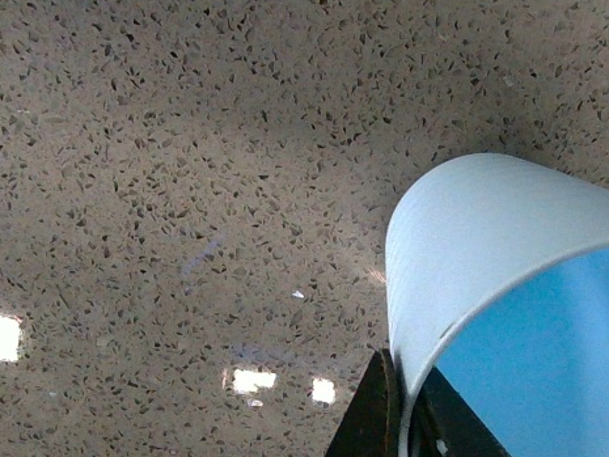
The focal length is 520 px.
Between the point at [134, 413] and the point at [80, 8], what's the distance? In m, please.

0.127

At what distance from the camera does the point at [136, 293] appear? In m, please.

0.172

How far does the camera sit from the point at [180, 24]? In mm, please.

156

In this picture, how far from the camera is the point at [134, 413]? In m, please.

0.181

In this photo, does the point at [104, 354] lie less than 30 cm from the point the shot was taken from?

yes

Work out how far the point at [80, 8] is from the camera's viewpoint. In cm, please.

15.4

